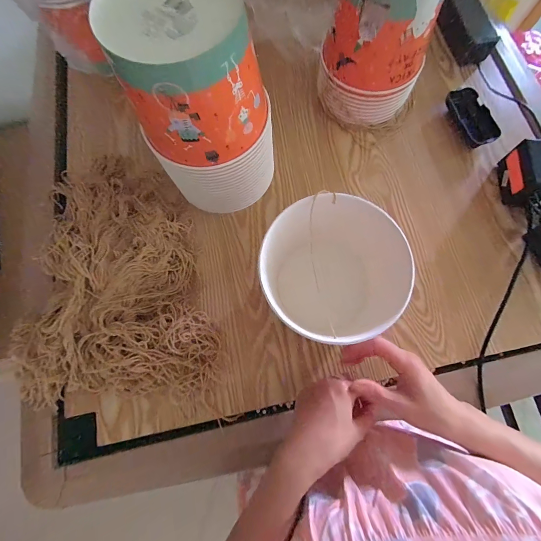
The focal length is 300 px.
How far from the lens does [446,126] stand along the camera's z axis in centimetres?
49.9

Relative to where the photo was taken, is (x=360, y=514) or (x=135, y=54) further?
(x=360, y=514)

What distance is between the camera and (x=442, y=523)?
26.1 cm

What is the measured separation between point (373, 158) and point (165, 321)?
0.42 m

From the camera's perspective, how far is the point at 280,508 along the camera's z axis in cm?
32.2

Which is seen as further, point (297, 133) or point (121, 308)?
point (297, 133)

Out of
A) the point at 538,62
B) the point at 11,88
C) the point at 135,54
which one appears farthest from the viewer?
the point at 11,88

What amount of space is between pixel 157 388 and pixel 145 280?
145mm

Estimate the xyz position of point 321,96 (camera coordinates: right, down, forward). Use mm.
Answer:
(93, -319, 517)

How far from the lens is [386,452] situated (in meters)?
0.34

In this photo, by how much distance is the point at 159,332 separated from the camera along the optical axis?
1.375 ft

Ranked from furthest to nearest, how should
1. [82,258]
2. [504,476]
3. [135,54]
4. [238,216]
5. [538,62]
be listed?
[538,62]
[238,216]
[82,258]
[504,476]
[135,54]

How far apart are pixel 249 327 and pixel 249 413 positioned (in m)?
0.12

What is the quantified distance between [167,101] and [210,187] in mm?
187

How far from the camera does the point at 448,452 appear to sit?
0.32 metres

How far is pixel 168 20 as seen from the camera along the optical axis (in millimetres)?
248

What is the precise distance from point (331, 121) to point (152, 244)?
367 millimetres

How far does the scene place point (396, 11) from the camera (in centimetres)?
33.1

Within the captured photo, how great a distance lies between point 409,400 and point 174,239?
36.4 centimetres

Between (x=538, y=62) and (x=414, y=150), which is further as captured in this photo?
(x=538, y=62)

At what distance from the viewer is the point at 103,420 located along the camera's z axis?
1.416 feet

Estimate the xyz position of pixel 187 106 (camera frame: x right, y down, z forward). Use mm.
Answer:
(-76, -152, 267)

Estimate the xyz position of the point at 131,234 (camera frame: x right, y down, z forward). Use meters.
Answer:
(-0.198, -0.054, 0.436)
